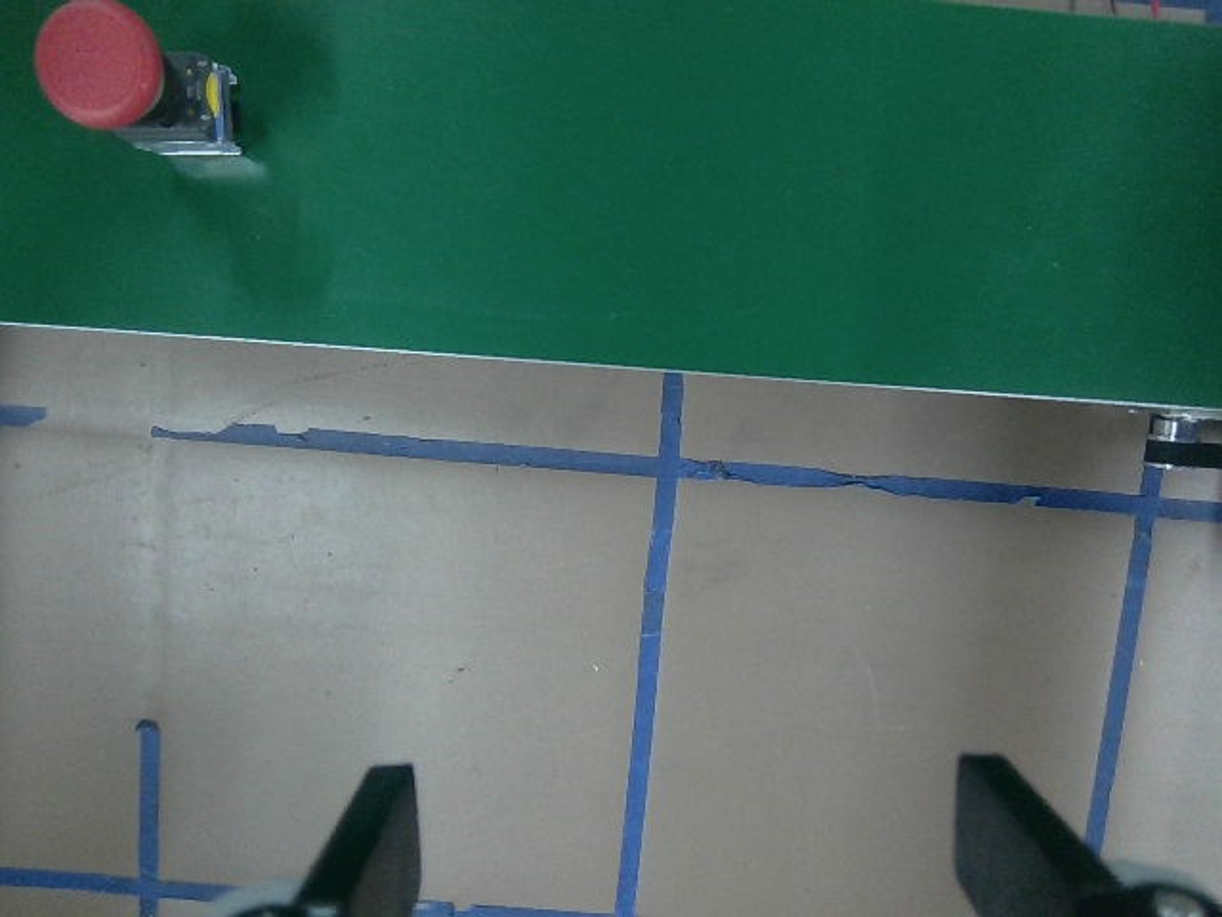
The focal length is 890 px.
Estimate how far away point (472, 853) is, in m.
0.454
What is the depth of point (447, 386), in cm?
42.6
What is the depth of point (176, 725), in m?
0.445
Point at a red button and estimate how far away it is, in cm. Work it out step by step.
Position in the image: (100, 65)
Endpoints: (37, 64), (163, 64)
Size in the image = 163 − 37 = 126 px
True size ≈ 4.0 cm
Depth = focal length × true size ÷ size in the image = 890 × 4.0 ÷ 126 = 28.3 cm
